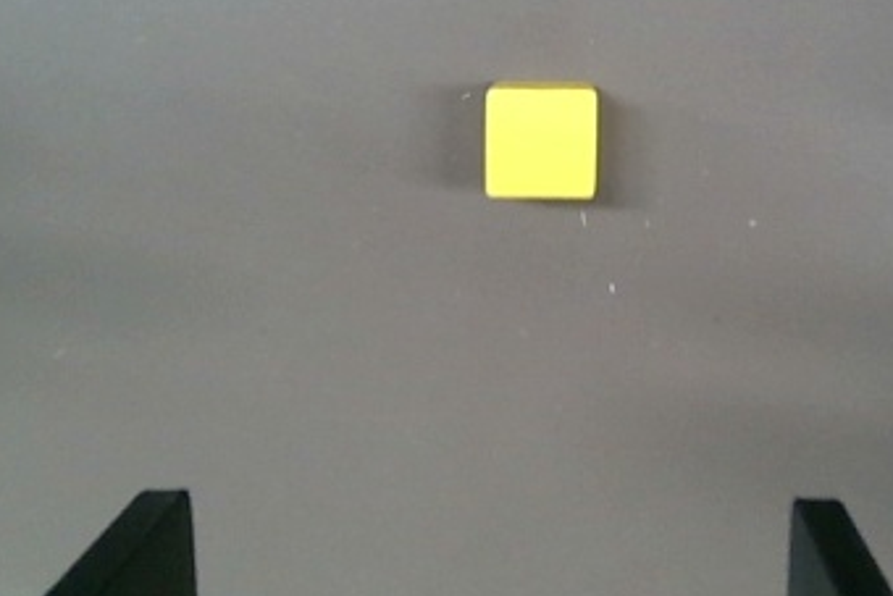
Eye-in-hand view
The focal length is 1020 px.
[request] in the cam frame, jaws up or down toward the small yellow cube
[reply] Camera frame says up.
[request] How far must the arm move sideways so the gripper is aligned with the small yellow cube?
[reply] 0.2 centimetres to the right, roughly.
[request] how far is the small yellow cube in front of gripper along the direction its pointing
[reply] Estimated 30.2 centimetres.
